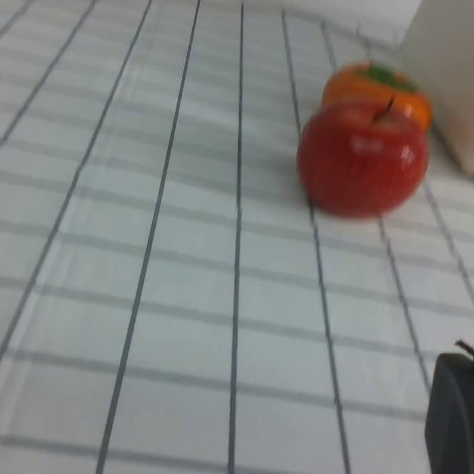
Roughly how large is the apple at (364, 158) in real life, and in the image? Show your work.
Physical size ~ 7.8 cm
Opposite edges: (297, 158), (427, 158)
Size in pixels = 427 - 297 = 130 px
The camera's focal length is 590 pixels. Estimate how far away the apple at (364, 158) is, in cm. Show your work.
Depth = focal length * physical size / size in pixels = 590 * 7.8 / 130 = 35.4 cm
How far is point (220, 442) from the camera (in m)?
0.239
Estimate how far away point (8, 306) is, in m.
0.265
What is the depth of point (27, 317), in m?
0.263
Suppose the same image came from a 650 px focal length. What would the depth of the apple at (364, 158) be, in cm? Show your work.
Depth = focal length * physical size / size in pixels = 650 * 7.8 / 130 = 39.0 cm
